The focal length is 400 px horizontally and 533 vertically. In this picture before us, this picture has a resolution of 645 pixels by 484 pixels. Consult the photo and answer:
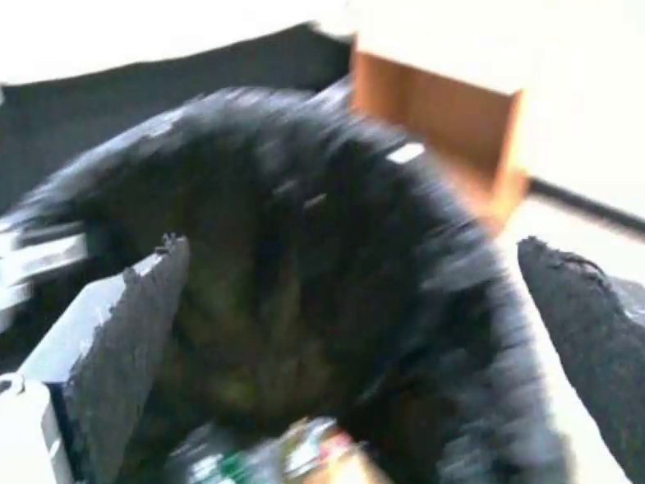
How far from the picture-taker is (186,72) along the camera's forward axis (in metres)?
0.67

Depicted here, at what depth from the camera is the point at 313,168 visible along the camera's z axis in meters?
0.25

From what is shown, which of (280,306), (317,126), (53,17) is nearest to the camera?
(317,126)

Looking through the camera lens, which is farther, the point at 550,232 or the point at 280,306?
the point at 550,232

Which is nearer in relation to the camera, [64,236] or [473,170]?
[64,236]

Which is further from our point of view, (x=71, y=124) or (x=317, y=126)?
(x=71, y=124)

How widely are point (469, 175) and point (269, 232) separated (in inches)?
31.88

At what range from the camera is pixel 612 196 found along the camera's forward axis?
3.301 ft

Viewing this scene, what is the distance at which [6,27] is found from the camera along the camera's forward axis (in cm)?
44.8

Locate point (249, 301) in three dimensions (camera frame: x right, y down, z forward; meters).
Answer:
(-0.054, 0.033, 0.297)

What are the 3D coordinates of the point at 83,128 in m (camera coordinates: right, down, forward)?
(-0.343, -0.122, 0.575)

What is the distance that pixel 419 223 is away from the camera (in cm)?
22.7

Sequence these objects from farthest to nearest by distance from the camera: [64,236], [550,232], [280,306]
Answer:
[550,232]
[280,306]
[64,236]

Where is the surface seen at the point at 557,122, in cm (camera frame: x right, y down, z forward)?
(60.4, -23.0, 103.4)

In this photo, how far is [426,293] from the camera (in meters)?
0.23

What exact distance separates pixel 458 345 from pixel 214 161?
0.16 m

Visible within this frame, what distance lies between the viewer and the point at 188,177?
244 mm

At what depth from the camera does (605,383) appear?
3.60 inches

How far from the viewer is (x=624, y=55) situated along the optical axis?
91.4 centimetres

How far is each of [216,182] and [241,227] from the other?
3.1 cm

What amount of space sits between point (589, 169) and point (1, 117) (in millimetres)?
1195

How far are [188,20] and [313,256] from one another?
466 mm

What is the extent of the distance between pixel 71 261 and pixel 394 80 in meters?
0.98
